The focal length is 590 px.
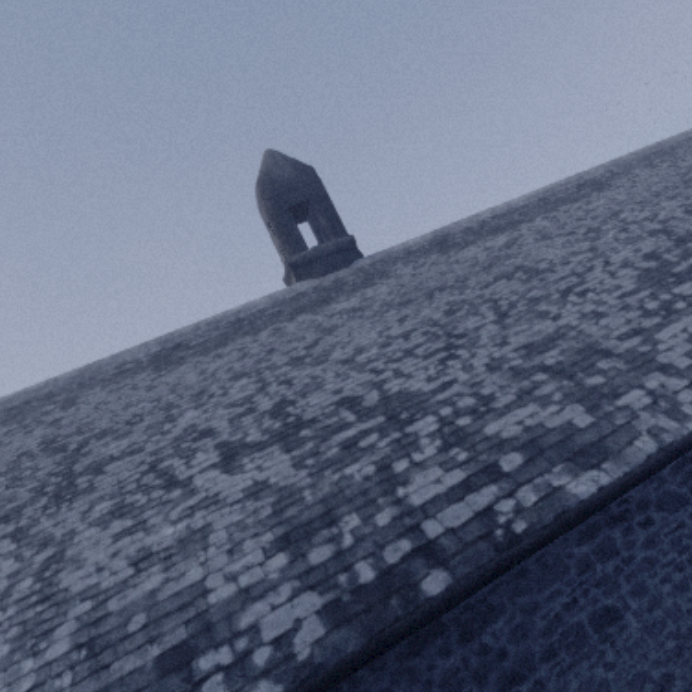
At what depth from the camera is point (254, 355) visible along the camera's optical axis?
12519 millimetres

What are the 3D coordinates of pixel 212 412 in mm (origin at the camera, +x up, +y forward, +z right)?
(-1077, 11039, -2298)

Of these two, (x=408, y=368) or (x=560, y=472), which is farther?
(x=408, y=368)

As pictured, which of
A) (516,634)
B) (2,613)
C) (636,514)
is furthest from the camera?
(2,613)

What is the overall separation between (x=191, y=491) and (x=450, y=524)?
3.95 m

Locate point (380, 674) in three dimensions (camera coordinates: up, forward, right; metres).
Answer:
(-3.33, 6.66, 0.42)

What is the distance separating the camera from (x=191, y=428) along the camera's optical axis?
10.7m

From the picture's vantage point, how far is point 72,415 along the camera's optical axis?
1227 cm

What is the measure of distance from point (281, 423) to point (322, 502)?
2121 mm

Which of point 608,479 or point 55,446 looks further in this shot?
point 55,446

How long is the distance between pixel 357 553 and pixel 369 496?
2.78 feet

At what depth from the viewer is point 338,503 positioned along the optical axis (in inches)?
324

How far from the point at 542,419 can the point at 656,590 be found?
7.98ft

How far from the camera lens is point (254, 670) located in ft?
22.0

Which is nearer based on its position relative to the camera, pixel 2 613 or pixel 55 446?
pixel 2 613

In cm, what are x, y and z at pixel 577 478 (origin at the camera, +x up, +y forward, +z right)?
(-163, 744, 294)

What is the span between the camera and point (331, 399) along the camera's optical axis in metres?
10.4

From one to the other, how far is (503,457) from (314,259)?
816cm

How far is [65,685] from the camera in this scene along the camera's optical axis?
23.8 feet

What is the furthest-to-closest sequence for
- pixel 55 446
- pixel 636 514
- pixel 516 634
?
1. pixel 55 446
2. pixel 636 514
3. pixel 516 634

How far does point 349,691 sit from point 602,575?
10.2 ft

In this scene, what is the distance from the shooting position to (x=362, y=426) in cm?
948

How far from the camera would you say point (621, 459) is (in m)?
7.45
